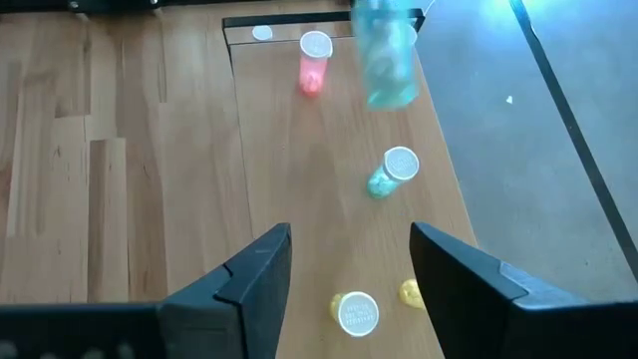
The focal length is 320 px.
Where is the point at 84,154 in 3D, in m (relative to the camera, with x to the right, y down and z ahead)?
(-0.314, -0.033, 0.416)

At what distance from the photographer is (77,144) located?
419 mm

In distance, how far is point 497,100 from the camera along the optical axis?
1.572 m

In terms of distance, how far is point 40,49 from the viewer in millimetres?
452

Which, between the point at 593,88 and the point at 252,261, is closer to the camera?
the point at 252,261

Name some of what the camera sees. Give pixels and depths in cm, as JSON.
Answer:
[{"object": "red bottle", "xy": [311, 61], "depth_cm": 27.2}, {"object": "yellow bottle", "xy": [356, 311], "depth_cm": 20.3}, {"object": "green bottle", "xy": [388, 172], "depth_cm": 23.8}]

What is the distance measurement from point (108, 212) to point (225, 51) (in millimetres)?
281

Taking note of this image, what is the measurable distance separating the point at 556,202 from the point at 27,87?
176.8 cm

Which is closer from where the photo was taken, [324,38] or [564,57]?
[324,38]

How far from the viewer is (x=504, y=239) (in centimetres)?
134.6

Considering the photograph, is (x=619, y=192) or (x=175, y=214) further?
(x=619, y=192)

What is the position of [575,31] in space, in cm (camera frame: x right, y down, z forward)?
(140.0, -82.8, 178.7)

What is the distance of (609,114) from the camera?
1.630 meters

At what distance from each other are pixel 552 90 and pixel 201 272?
189.4cm

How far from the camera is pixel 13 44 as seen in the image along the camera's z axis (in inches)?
17.69

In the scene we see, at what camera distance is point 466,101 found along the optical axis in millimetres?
1546

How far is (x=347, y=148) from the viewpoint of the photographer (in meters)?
0.307

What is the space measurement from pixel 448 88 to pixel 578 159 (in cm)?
70.2
